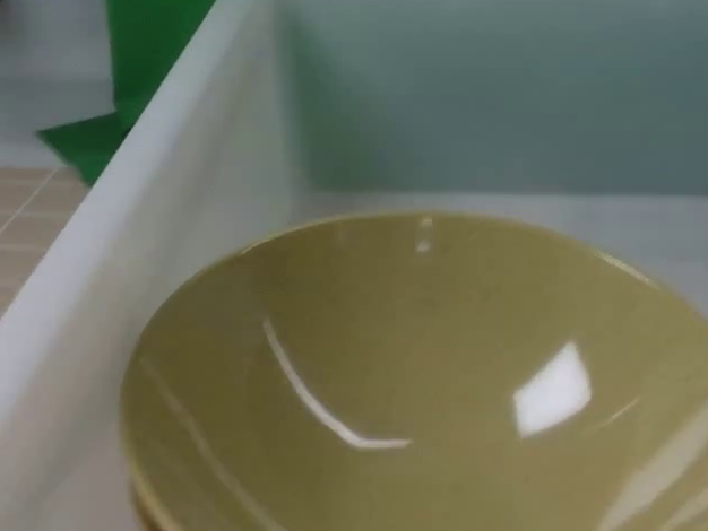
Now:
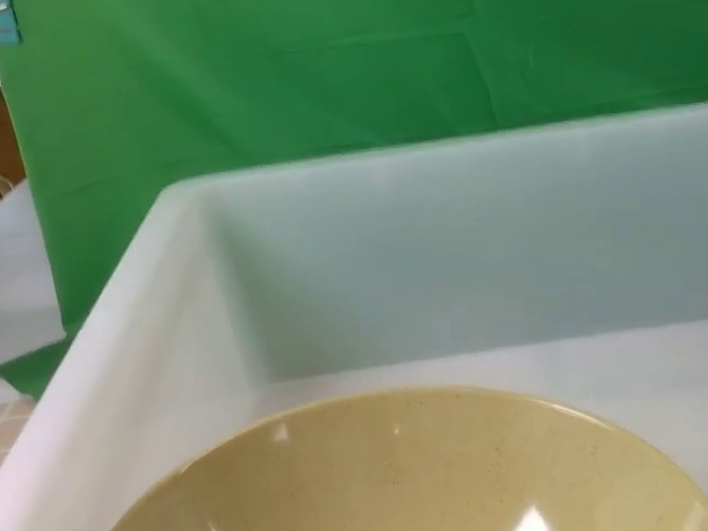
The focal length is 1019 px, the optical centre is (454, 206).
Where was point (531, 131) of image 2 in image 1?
out of view
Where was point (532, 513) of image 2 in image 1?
[567, 350]
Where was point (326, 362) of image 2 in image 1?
[370, 176]
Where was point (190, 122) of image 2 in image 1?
out of view
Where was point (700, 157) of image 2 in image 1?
out of view
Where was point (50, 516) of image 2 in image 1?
[112, 279]
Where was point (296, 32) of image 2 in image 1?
out of view
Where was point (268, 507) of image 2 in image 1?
[314, 305]
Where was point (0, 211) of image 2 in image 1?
out of view
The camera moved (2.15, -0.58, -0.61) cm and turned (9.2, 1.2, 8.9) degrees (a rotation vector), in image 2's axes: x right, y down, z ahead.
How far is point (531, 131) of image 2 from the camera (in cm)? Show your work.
Match in image 1: out of view, so can't triangulate
Estimated depth ≈ 65.3 cm
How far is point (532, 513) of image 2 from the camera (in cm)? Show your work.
Match in image 1: (567, 350)
Lens distortion: small
With the camera's turn undone = (567, 350) rotated by (-9.2, -1.2, -8.9) degrees = (584, 502)
Disparity in x = 584 − 532 = 52 px
Pixels from centre = 584 − 454 = 130 px
Depth = (focal length × move right − pixels from centre × move ahead) / disparity = (1019 × 2.15 − 130 × (-0.61)) / 52 = (2190.85 − (-79.3)) / 52 = 2270.15 / 52 = 43.7 cm
